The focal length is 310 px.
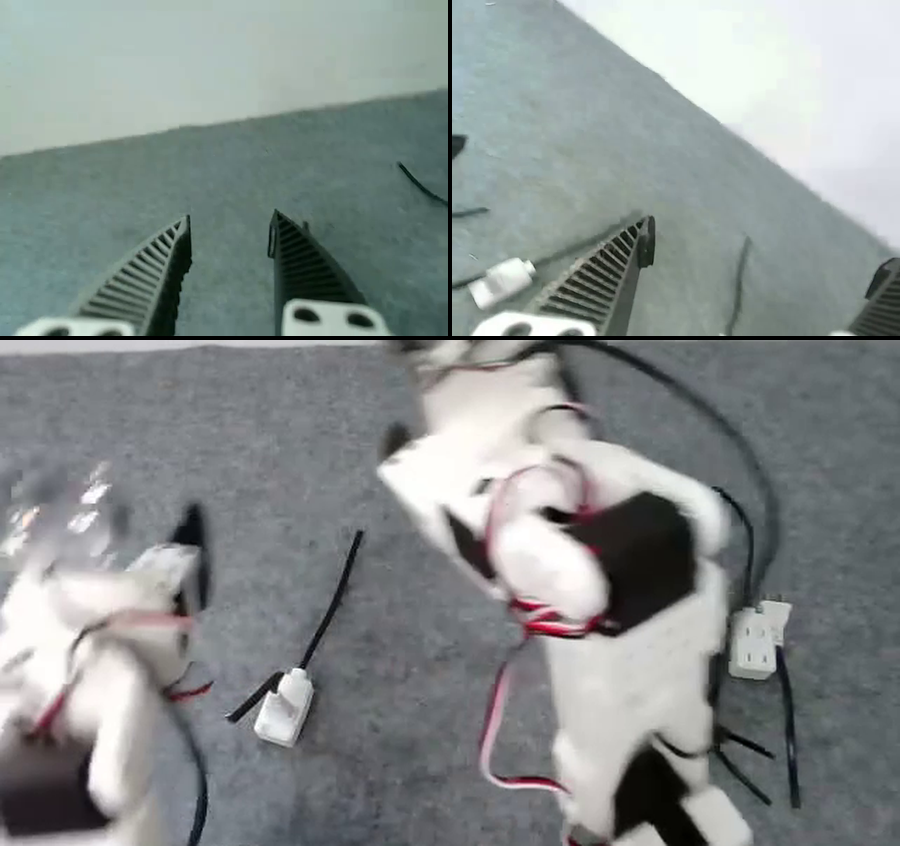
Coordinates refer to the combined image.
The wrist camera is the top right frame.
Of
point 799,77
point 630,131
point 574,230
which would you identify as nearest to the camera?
point 574,230

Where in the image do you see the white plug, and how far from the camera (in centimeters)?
(502, 280), 33.1 centimeters

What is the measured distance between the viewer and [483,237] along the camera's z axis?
1.138 feet

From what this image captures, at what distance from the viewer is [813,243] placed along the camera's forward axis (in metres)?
0.444

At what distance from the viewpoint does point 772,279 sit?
0.405 meters

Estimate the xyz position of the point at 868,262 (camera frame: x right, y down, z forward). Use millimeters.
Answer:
(263, 133, 451)

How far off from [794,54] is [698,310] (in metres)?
0.330

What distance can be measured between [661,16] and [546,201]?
1.032 ft

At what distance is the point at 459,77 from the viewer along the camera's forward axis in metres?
0.434

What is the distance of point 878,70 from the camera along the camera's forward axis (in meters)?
0.349

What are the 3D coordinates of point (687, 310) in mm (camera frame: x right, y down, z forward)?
(4, 162, 362)

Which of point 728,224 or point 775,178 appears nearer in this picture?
point 728,224

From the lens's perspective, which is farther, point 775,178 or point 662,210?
point 775,178

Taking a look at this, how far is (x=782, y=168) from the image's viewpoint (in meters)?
0.496

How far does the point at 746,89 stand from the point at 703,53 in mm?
85

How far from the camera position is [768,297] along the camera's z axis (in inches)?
15.44

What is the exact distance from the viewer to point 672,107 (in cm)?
49.9

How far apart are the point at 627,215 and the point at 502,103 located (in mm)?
231
